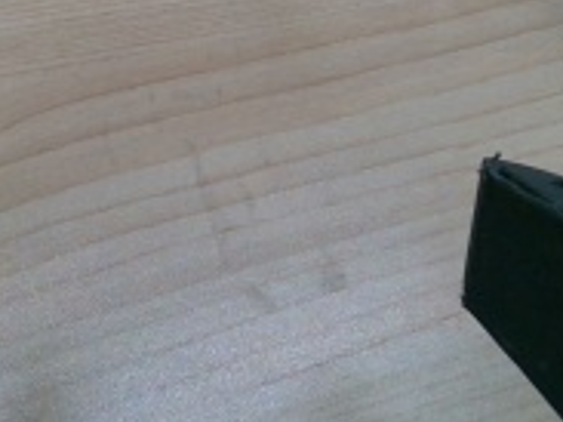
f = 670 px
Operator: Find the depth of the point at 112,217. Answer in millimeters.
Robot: 149 mm
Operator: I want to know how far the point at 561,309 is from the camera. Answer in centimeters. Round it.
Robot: 9 cm
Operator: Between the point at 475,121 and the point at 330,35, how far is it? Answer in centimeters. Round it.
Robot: 4 cm
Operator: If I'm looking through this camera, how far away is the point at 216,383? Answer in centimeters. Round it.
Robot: 14 cm
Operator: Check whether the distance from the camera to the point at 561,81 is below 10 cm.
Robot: no
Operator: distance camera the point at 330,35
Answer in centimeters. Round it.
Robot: 19 cm
